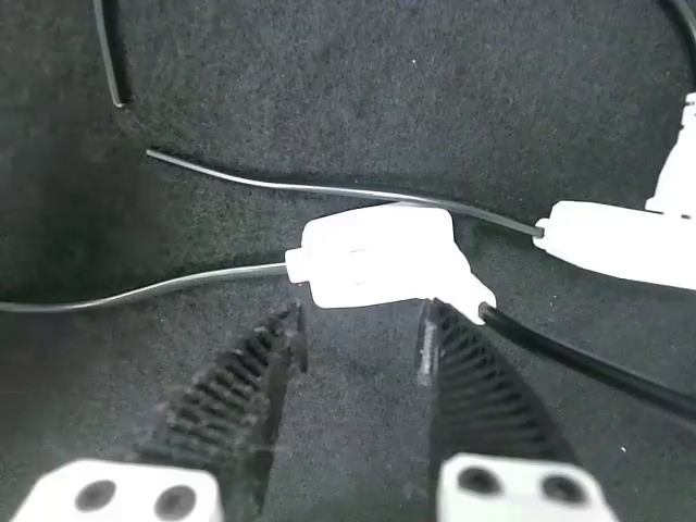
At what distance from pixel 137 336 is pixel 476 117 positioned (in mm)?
150

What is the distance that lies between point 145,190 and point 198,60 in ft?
0.16

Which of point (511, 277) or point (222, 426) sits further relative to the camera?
point (511, 277)

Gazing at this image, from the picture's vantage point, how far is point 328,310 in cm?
18.8

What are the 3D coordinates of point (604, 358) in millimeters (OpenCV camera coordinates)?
(102, 40, 192)

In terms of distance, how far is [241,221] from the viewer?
0.18 m

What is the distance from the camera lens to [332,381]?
0.20 m

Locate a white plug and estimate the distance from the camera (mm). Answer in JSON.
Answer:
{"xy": [375, 260], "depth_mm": 154}

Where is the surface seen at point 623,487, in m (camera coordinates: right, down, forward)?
(0.122, 0.101, 0.213)

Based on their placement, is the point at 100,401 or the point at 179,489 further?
the point at 100,401

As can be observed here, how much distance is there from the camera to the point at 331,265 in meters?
0.16

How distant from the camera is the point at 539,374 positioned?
0.641 feet

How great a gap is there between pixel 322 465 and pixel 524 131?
15.6 cm

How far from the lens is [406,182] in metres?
0.17

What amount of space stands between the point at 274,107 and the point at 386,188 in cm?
4.7

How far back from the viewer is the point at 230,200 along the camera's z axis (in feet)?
0.57

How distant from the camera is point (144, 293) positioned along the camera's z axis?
0.616 feet
